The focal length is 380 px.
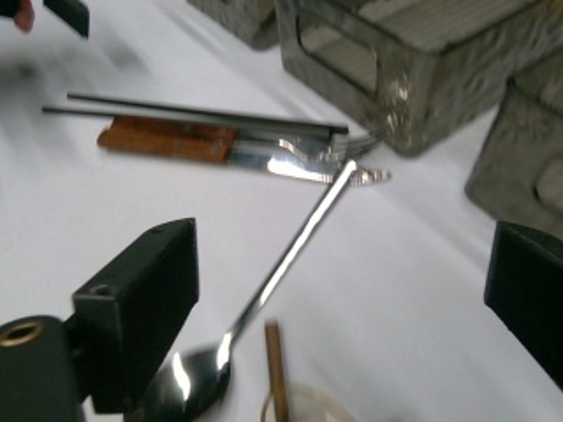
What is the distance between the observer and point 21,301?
217 mm

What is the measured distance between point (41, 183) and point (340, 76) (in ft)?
0.72

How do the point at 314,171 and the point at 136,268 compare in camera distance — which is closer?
the point at 136,268

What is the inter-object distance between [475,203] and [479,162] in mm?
30

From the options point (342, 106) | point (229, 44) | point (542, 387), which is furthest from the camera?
point (229, 44)

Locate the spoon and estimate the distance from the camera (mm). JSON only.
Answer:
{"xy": [284, 264], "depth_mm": 211}

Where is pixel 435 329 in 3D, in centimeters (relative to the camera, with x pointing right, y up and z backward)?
(7.4, -5.7, -18.0)

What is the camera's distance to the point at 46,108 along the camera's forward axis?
324 millimetres

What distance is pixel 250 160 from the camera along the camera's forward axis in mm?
257

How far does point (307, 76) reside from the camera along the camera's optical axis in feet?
0.97

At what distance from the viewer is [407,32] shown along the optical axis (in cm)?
34.1

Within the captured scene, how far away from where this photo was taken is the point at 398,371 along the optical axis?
6.72 inches

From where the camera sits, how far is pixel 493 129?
18.4cm

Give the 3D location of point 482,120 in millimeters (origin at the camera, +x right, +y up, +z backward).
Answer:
(143, 65, -263)

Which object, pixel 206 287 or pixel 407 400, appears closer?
pixel 407 400

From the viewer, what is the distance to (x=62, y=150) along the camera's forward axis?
0.963 feet

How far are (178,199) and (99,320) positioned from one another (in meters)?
0.19

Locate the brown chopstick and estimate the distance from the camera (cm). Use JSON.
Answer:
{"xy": [277, 370], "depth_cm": 17.4}

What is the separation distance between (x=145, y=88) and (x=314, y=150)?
16.8 centimetres
